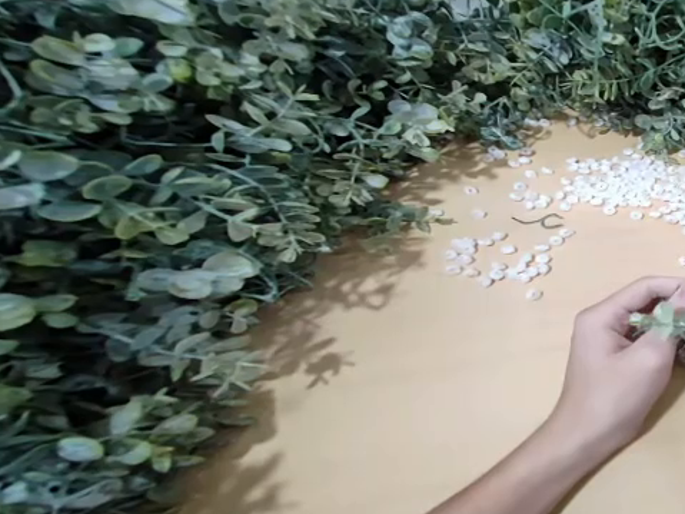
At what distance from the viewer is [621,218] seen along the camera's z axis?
32.6 cm

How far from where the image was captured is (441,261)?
1.232 ft

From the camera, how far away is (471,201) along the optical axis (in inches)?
15.66

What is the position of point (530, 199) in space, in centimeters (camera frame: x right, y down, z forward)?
(10.9, -6.1, 37.3)

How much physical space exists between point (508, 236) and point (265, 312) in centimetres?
16.3

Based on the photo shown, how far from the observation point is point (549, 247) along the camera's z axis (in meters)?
0.341

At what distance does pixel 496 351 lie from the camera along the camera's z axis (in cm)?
31.1

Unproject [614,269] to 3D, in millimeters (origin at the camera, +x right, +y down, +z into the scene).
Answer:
(147, 12, 304)

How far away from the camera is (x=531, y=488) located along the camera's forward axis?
8.54 inches

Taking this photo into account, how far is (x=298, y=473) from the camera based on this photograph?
13.03 inches

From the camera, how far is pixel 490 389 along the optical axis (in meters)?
0.298

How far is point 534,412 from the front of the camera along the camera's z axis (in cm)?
27.6

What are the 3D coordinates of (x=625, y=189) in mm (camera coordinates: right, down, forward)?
(173, -72, 338)
